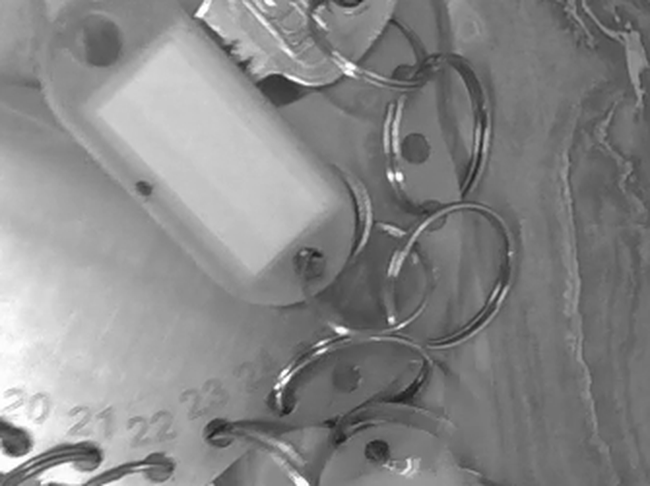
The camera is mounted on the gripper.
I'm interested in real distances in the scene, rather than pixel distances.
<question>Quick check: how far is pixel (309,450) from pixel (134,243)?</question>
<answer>Around 4.0cm.</answer>
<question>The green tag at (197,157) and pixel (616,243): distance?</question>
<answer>Roughly 6.6cm.</answer>
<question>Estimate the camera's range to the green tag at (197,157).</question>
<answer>Its depth is about 10.6cm.</answer>
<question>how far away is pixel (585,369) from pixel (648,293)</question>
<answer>It's about 1.7cm.</answer>
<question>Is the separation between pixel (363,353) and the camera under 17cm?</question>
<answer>yes</answer>
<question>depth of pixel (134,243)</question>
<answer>Roughly 11.3cm from the viewpoint.</answer>
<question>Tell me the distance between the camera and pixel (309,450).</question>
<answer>Depth: 11.7cm.</answer>
